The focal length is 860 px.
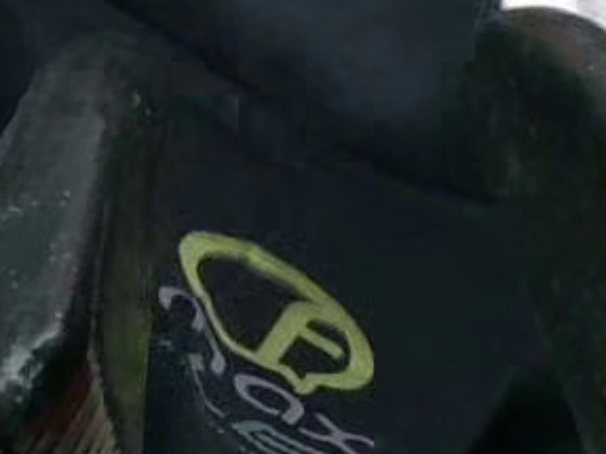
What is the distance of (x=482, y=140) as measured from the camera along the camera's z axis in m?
0.100

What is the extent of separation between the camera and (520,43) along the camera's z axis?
0.089 metres

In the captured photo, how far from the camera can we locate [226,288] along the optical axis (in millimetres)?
284

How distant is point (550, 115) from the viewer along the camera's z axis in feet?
0.260

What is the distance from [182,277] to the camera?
291 millimetres

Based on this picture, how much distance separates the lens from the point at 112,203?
6.3 cm

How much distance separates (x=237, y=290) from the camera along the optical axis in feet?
0.925

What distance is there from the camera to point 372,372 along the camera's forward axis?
28.5 centimetres
